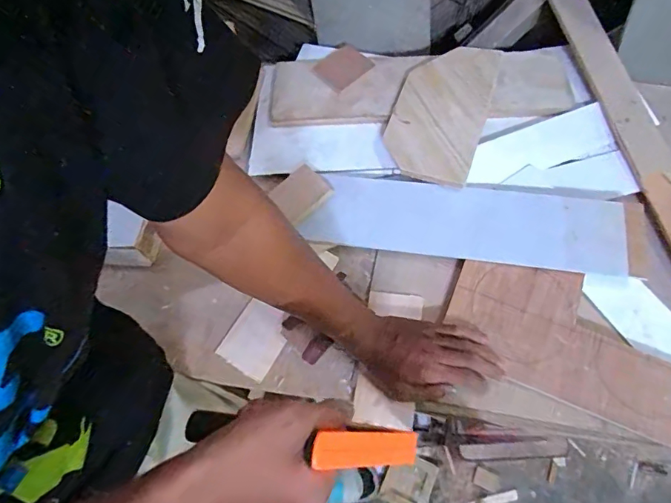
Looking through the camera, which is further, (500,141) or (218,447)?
(500,141)

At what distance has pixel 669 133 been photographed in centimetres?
63.5

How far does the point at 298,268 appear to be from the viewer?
0.418 m

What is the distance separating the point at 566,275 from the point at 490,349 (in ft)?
0.456

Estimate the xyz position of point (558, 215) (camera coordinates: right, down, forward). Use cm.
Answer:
(29.6, -4.8, 57.5)

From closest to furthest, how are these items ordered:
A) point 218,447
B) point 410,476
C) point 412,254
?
point 218,447 < point 412,254 < point 410,476

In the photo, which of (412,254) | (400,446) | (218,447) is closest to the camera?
(218,447)

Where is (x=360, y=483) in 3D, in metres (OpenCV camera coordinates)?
(0.073, 0.563, 1.221)

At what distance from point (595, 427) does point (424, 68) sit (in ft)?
1.799

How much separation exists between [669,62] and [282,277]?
1.039 meters

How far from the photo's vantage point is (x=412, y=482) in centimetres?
122.9

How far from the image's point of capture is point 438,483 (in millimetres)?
1245

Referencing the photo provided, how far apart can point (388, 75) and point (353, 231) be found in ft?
0.903

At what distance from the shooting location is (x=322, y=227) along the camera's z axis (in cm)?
65.3

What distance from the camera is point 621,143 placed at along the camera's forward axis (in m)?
0.623

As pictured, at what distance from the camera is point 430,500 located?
1.226 m

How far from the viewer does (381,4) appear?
31.98 inches

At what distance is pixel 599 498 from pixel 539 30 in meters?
1.121

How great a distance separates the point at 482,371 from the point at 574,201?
0.256 metres

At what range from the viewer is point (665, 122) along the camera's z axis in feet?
2.108

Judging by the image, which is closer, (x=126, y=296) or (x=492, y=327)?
(x=492, y=327)

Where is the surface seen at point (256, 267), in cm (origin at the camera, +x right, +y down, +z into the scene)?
(-6.3, 1.1, 39.8)

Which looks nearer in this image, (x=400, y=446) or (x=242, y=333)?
(x=400, y=446)
